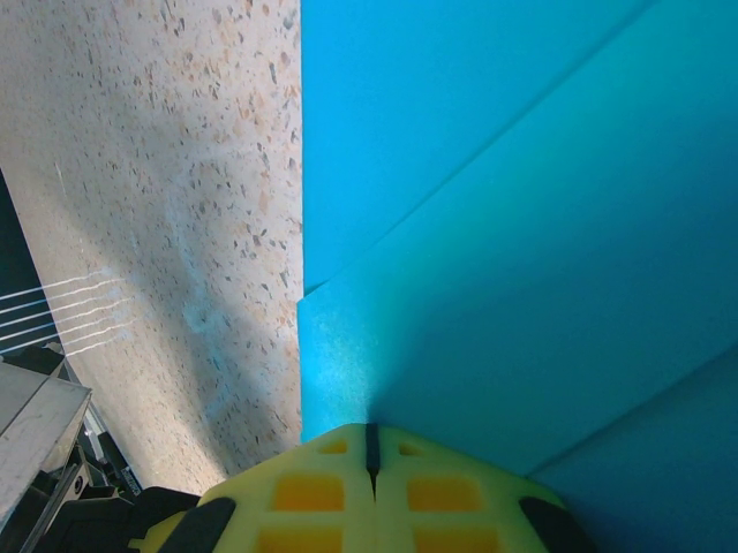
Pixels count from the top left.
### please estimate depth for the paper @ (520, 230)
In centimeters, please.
around 5.6 centimeters

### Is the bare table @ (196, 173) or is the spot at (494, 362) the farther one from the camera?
the bare table @ (196, 173)

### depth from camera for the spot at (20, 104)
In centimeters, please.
around 29.2 centimeters

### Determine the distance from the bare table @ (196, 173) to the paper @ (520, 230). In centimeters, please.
around 9.6 centimeters

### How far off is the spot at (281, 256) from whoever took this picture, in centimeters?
around 10.2 centimeters

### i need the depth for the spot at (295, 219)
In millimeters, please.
around 93 millimeters

